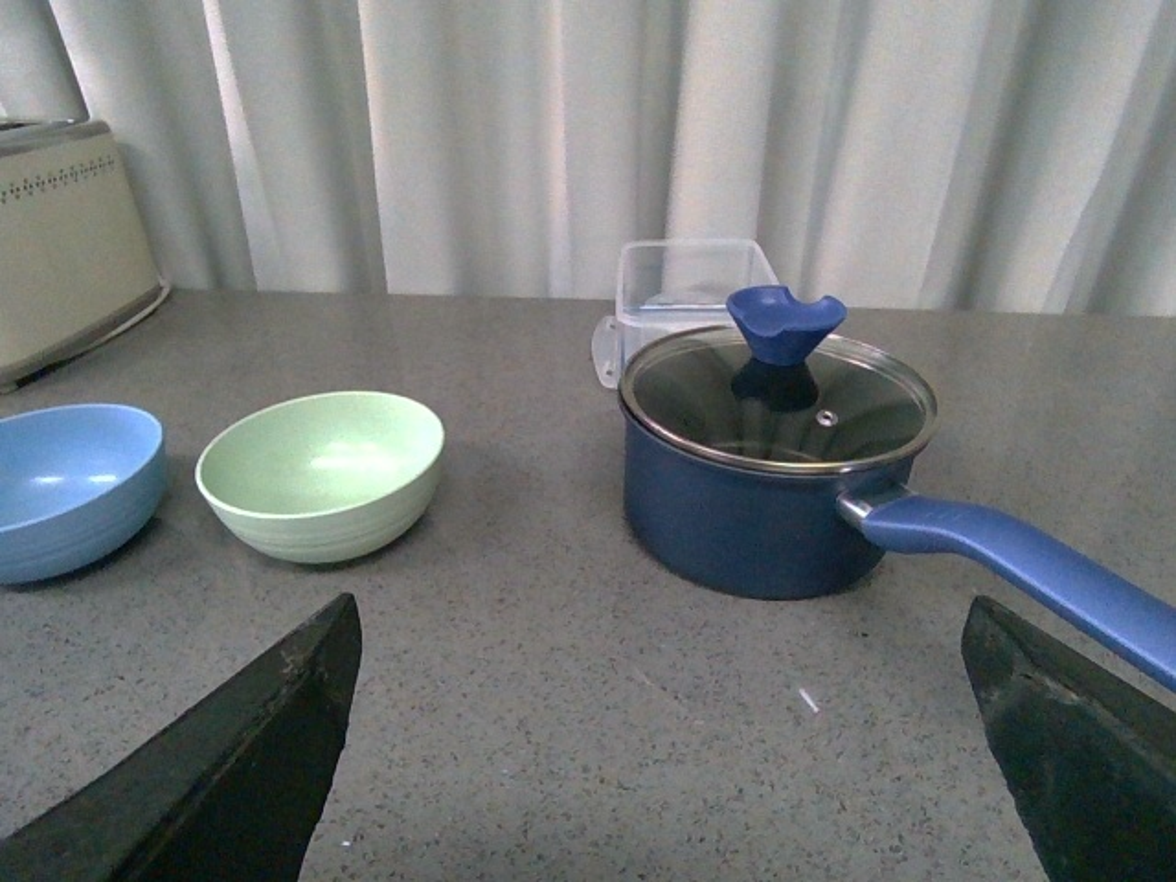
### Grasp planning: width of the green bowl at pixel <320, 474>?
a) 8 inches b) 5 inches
b

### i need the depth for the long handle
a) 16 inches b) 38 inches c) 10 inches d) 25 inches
c

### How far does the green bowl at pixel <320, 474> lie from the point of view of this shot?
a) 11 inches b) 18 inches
b

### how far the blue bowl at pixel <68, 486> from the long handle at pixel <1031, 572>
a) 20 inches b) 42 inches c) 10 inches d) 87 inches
a

